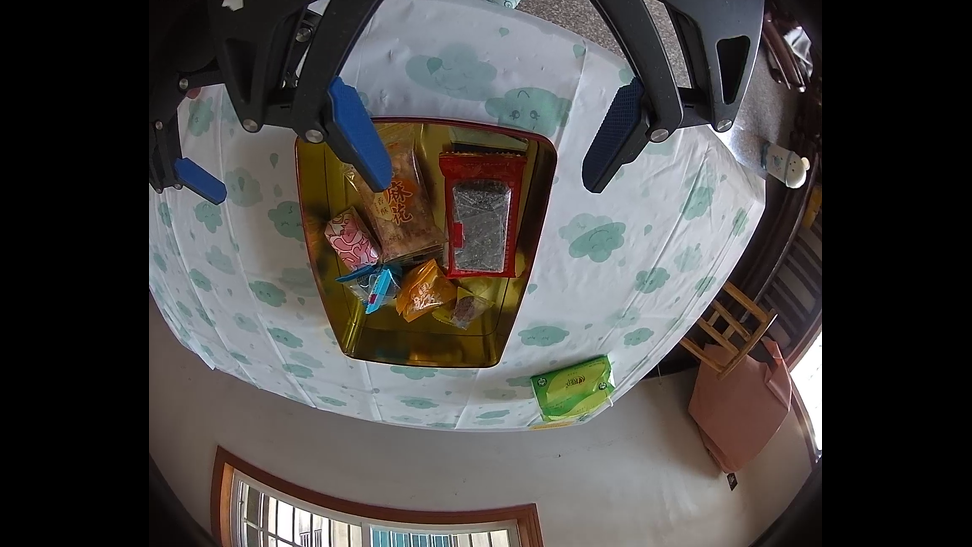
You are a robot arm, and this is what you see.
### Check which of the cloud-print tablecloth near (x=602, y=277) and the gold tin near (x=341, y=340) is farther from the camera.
cloud-print tablecloth

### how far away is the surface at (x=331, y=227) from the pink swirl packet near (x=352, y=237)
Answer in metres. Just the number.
0.021

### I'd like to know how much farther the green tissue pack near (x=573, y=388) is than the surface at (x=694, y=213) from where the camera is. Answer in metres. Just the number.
0.112

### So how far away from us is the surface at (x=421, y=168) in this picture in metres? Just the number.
0.192

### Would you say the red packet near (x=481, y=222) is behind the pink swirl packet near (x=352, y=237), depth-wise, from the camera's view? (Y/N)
N

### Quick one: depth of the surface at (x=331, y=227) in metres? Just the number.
0.187

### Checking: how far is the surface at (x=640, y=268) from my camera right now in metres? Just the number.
0.281

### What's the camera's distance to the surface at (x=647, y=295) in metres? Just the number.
0.312

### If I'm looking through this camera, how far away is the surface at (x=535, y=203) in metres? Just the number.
0.181

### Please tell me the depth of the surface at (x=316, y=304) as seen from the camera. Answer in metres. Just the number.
0.262

